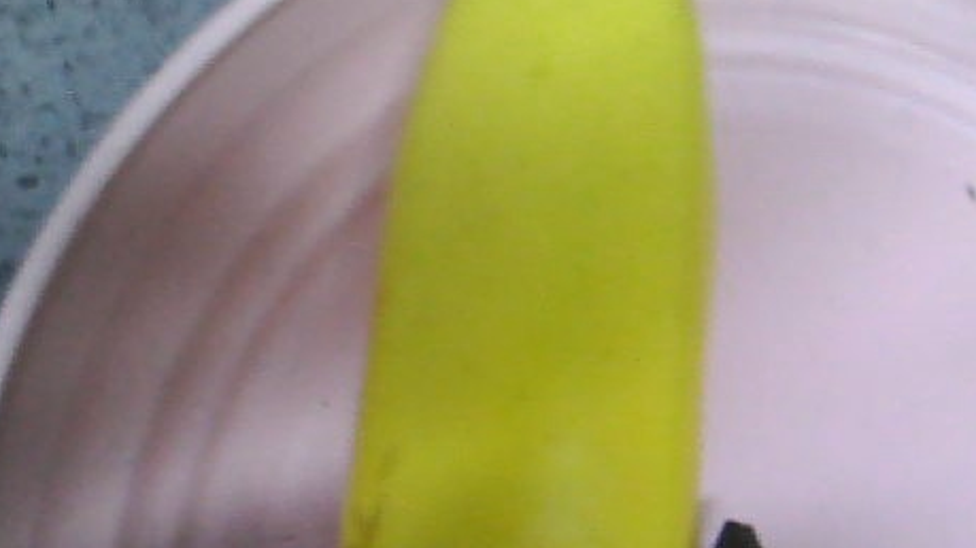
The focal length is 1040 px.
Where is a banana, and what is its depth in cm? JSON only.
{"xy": [528, 442], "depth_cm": 10.8}
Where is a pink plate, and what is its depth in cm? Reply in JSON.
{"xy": [966, 379], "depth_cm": 15.3}
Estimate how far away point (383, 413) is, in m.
0.12
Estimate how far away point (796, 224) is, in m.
0.15
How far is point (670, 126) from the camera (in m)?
0.12
